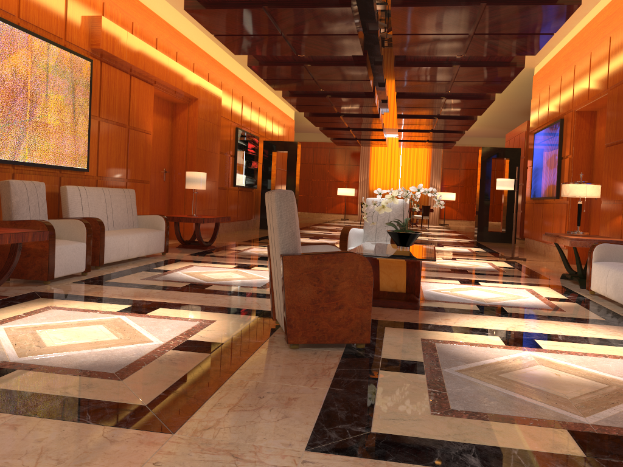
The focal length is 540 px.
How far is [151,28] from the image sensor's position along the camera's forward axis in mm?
8694

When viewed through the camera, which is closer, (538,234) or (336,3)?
(336,3)

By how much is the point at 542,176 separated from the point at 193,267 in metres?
7.55

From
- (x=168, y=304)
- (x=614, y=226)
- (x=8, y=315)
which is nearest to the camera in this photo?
(x=8, y=315)

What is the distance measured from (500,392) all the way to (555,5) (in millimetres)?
5203

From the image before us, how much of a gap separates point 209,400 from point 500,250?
1035 centimetres

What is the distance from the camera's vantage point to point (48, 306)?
4132 mm

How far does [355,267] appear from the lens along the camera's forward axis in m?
3.27

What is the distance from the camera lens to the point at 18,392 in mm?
2375

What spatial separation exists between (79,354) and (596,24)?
8.70 m

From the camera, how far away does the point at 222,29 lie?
7720mm

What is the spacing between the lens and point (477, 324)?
13.7ft

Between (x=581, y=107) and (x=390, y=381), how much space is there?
786 cm

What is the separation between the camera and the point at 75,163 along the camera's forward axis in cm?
672

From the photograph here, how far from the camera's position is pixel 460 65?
9.18m

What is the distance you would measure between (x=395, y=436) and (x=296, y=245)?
1.43m

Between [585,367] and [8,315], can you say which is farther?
[8,315]

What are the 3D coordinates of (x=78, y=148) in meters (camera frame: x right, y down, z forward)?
(-2.93, -0.80, 6.78)

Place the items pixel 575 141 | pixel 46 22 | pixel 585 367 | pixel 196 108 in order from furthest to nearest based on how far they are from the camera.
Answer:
pixel 196 108
pixel 575 141
pixel 46 22
pixel 585 367

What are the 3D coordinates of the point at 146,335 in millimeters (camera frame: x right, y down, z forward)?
(-1044, 783, 3419)

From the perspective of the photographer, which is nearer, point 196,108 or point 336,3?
point 336,3

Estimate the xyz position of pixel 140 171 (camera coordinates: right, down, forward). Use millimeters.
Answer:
(-2701, -643, 8503)

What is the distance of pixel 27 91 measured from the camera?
19.0 ft
